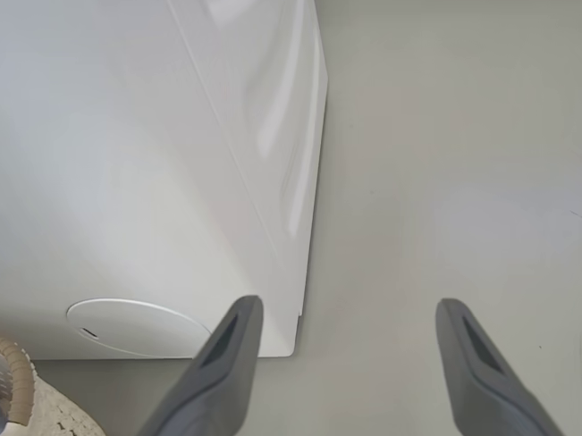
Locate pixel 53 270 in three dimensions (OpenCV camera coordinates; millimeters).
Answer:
(-156, 35, 301)

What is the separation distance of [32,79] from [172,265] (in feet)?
0.444

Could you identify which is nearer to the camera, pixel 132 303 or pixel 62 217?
pixel 62 217

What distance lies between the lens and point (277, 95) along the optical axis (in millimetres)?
365

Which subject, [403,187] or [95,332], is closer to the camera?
[95,332]

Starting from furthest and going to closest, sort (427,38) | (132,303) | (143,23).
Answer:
(427,38)
(132,303)
(143,23)

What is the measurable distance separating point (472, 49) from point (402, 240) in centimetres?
36.5

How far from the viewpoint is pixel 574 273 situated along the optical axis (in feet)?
1.281

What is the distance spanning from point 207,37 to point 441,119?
1.348 feet

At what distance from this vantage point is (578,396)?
1.067 ft

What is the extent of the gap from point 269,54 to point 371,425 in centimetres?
30.9

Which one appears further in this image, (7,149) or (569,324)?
(569,324)

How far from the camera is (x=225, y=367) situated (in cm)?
8.1

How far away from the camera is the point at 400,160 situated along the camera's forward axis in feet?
1.765

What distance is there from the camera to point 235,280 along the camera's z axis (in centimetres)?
28.6

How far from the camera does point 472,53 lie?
0.640 metres

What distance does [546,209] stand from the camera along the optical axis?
17.44 inches

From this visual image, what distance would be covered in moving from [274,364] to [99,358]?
17.3 cm

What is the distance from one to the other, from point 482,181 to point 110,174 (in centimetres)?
40.7

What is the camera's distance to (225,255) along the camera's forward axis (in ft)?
0.861

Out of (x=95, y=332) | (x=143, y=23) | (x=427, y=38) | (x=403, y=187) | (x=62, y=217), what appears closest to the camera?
(x=143, y=23)

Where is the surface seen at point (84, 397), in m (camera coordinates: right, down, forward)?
(-0.198, 0.173, 0.431)

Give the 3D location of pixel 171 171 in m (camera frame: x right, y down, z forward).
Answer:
(-0.054, -0.021, 0.207)
